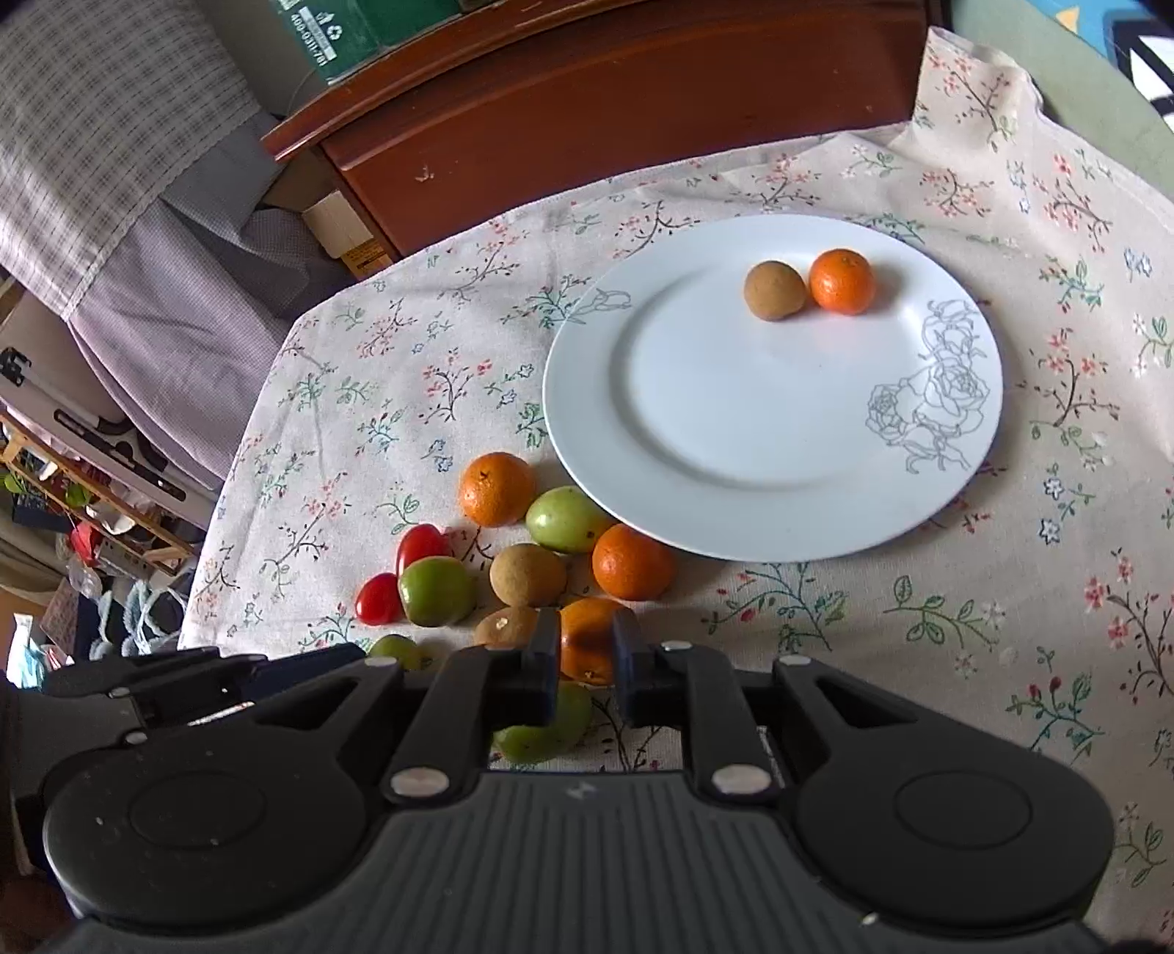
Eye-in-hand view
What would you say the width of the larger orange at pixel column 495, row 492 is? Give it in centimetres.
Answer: 3.4 centimeters.
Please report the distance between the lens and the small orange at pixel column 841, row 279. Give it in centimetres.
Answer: 20.7 centimeters.
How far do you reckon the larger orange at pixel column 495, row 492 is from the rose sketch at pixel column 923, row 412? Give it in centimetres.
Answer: 17.8 centimeters.
